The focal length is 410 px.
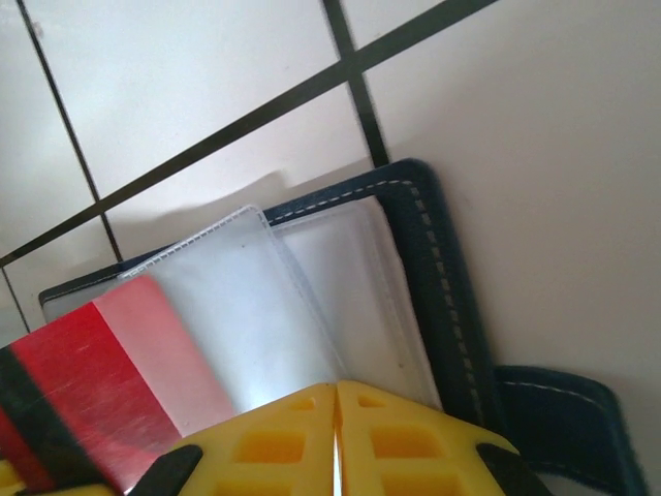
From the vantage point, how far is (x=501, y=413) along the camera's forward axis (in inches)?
2.94

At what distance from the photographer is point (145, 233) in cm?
12.3

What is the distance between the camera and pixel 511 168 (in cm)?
6.6

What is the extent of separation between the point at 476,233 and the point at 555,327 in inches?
0.81

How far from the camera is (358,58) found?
0.244 ft

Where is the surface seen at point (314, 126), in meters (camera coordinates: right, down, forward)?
(-0.003, -0.026, 0.083)

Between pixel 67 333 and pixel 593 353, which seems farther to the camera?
pixel 67 333

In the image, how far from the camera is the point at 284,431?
0.229 ft

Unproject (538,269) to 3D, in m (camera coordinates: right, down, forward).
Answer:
(0.035, 0.003, 0.068)

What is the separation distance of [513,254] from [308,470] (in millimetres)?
47

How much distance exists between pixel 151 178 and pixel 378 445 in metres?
0.091

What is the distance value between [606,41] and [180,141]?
0.091 meters

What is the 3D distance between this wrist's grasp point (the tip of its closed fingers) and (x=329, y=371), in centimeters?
0.7

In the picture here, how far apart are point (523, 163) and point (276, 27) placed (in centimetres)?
5.5

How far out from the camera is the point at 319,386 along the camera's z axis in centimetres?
8.5

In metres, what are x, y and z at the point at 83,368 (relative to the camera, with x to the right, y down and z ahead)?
(-0.063, 0.029, 0.102)

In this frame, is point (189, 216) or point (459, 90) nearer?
point (459, 90)

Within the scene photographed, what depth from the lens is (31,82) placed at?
0.440 ft

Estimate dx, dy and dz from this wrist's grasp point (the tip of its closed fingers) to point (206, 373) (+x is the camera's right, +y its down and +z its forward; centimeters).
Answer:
(-3.6, -0.1, 1.7)

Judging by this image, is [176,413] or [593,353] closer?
[593,353]

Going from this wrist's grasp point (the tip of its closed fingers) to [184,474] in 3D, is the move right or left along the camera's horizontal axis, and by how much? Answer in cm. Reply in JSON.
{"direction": "left", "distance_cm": 2.2}

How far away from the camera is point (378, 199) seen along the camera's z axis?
3.01 inches

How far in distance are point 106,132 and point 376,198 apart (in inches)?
3.54

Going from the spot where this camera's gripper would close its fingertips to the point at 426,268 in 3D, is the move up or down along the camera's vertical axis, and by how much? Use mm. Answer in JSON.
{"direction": "up", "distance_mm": 32}

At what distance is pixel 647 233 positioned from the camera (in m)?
0.059
